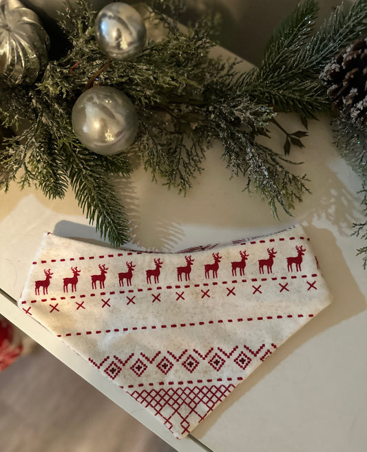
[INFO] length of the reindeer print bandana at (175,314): 28.0 centimetres.
